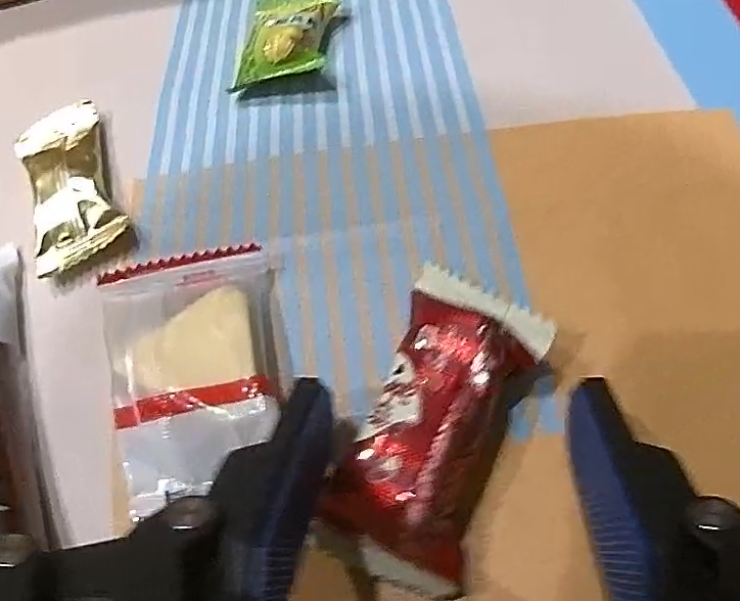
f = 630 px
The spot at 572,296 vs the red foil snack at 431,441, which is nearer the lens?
the red foil snack at 431,441
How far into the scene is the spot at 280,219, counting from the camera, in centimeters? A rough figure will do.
16 cm
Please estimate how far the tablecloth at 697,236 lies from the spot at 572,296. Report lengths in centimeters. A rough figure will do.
4 cm
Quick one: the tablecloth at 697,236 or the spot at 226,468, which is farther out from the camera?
the tablecloth at 697,236
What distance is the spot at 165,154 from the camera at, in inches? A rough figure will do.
7 in
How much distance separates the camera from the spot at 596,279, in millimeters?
146 mm
